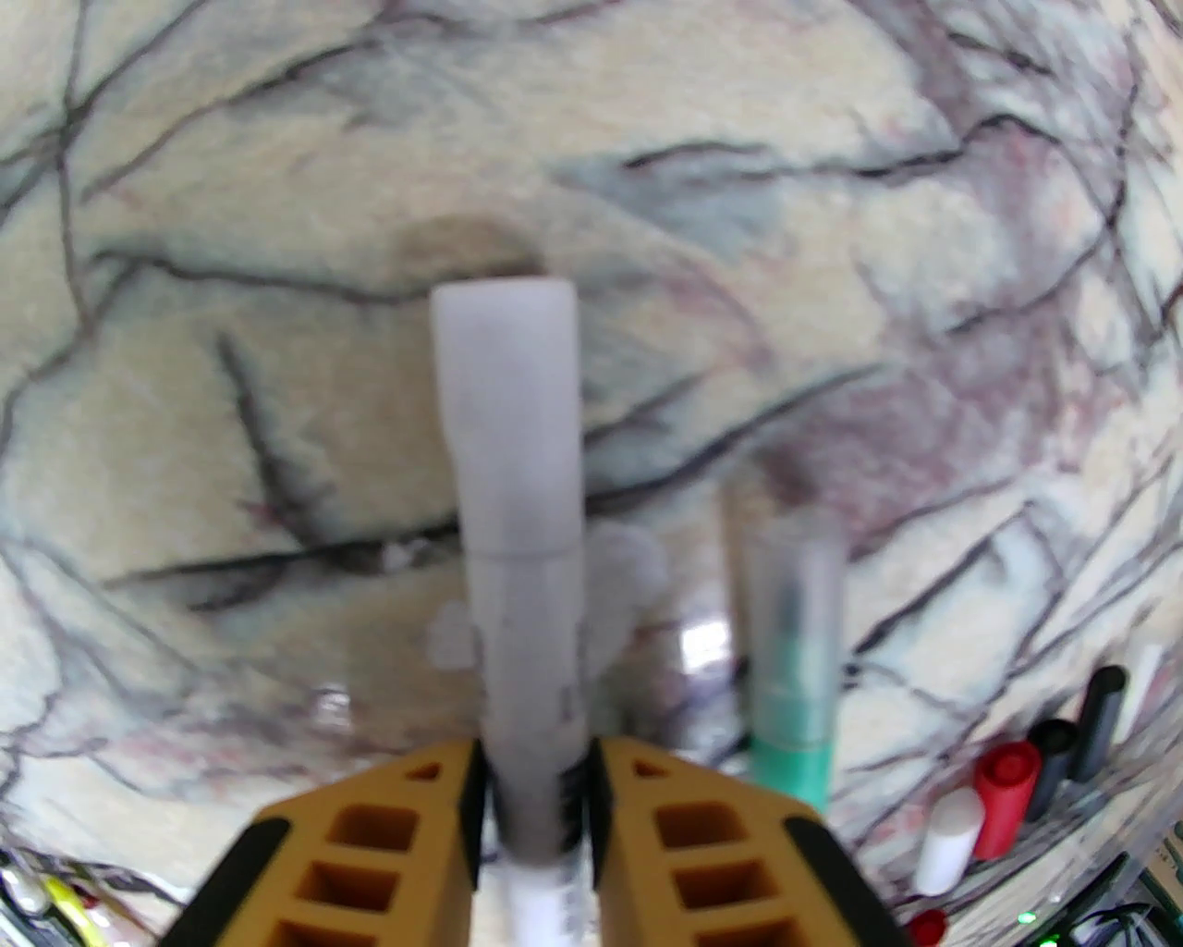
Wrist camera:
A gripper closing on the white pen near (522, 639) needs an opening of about 1.5 cm.
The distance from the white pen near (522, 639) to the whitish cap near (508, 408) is 2.8 cm.
